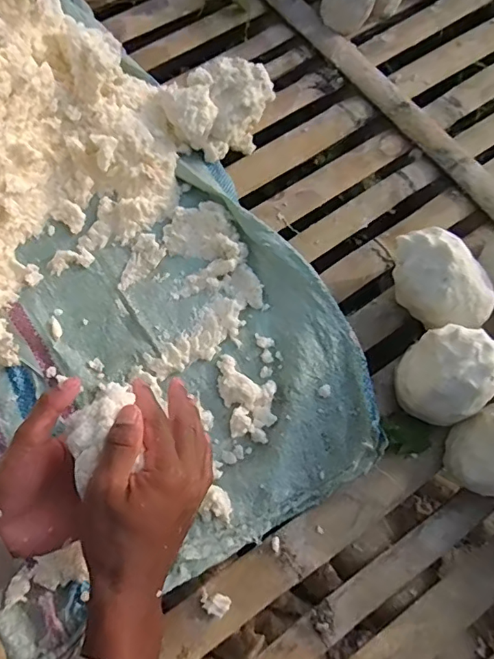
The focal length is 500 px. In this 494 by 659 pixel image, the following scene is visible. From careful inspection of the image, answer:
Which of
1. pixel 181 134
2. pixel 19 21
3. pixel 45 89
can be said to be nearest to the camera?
pixel 19 21

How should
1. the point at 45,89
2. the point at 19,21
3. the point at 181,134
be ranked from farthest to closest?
1. the point at 181,134
2. the point at 45,89
3. the point at 19,21

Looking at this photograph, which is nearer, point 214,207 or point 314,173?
point 214,207

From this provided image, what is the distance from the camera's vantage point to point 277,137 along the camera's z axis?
0.66m

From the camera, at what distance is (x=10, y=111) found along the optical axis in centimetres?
50.1

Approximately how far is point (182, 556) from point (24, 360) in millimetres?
258

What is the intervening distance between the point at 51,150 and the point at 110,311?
0.20 meters

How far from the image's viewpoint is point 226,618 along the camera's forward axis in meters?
0.47

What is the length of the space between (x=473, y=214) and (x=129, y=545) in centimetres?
55.4

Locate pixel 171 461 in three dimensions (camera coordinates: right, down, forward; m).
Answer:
(-0.053, 0.091, 0.347)

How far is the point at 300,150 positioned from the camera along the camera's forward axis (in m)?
0.66

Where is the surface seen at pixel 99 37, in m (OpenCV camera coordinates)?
(-0.173, -0.340, 0.564)

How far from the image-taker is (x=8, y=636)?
445 mm

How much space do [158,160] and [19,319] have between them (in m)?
0.24

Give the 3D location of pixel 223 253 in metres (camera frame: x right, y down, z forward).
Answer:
(-0.029, -0.088, 0.582)

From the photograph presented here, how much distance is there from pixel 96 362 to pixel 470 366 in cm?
36.7

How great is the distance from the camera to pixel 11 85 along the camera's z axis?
47.7 centimetres

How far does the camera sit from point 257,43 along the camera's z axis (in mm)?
708

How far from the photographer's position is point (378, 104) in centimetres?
68.2

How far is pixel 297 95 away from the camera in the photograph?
0.69 meters

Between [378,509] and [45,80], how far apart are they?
571 millimetres

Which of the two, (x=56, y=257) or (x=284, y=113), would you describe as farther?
(x=284, y=113)

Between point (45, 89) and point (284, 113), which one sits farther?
point (284, 113)
